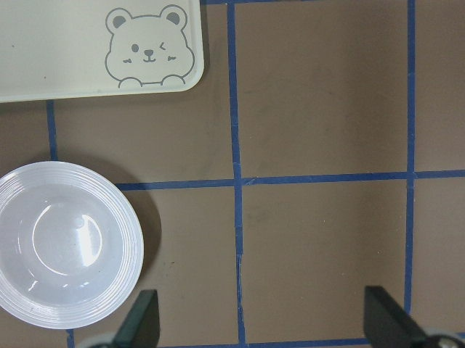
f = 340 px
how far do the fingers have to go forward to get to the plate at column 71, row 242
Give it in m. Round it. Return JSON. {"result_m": 0.30}
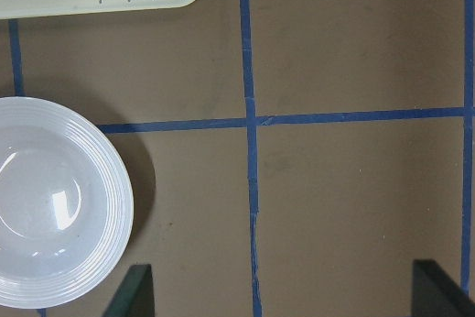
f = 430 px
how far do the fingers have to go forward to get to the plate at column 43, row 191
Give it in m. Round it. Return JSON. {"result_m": 0.30}
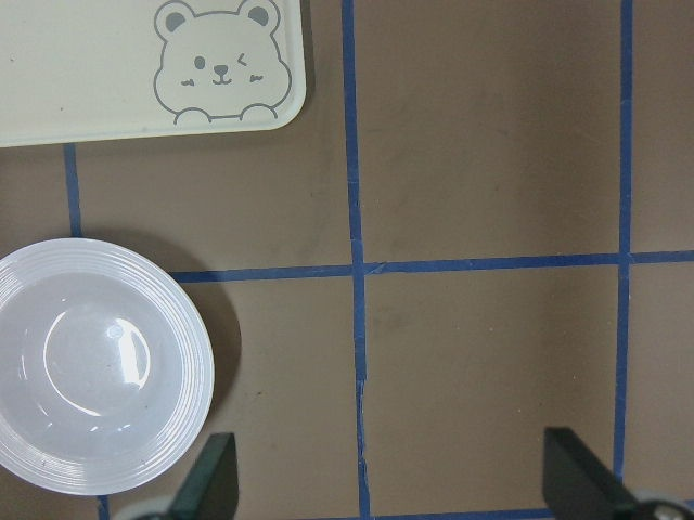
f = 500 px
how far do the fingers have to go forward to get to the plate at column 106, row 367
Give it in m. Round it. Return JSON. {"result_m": 0.29}
